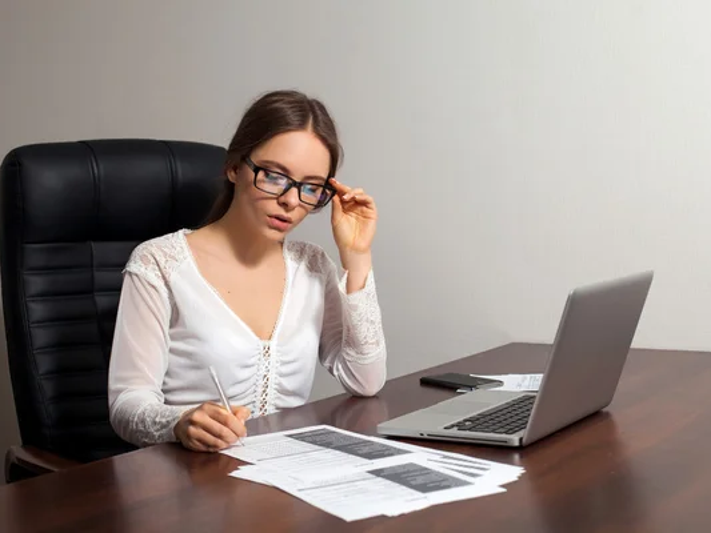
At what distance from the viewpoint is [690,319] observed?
7.20 ft

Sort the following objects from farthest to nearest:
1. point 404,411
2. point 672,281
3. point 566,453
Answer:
point 672,281 > point 404,411 > point 566,453

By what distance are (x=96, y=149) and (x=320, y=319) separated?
59 cm

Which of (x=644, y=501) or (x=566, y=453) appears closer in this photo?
(x=644, y=501)

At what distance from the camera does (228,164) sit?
187cm

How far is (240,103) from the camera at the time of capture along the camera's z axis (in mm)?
2801

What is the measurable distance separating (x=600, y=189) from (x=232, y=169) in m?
0.85

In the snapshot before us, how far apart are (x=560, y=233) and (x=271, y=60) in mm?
929

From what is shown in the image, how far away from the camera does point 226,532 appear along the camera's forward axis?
106 cm

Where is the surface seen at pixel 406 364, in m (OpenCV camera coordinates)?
(0.13, 0.25, 2.57)

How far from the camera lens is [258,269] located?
6.21 ft

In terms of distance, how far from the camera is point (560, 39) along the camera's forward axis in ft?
7.43

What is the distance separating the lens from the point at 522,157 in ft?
7.68

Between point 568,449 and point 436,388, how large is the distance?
0.50m

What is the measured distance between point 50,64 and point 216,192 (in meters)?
1.26

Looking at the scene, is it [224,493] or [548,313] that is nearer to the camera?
[224,493]

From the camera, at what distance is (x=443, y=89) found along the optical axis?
2432 mm

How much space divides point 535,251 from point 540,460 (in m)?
1.05

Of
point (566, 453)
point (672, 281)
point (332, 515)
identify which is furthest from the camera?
point (672, 281)

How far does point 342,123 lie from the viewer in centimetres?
261

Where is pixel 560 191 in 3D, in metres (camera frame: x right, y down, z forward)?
(0.46, -0.17, 2.30)

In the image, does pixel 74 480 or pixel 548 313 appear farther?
pixel 548 313

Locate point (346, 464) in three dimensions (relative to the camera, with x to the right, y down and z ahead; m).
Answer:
(-0.01, 0.25, 1.30)
